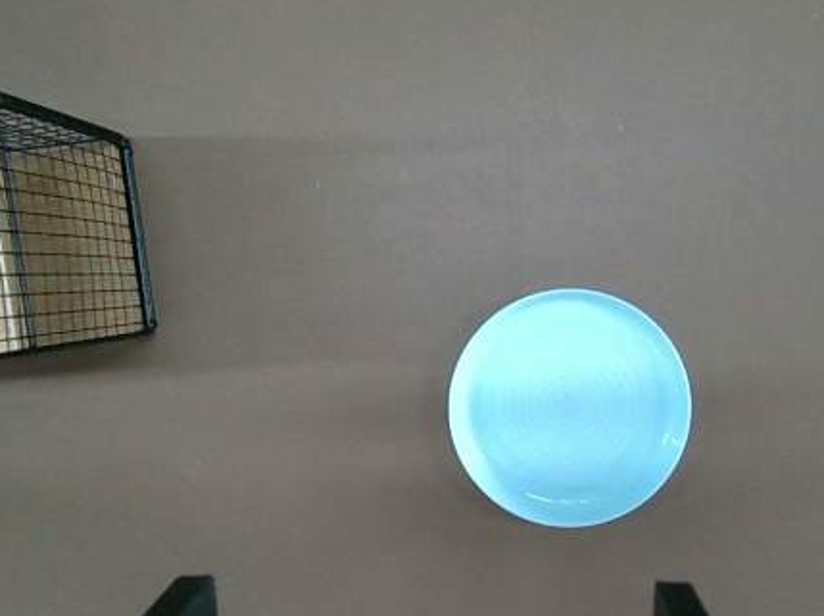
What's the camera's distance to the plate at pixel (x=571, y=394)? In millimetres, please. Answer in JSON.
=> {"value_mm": 582}
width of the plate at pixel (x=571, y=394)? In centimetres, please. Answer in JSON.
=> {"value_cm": 18.5}
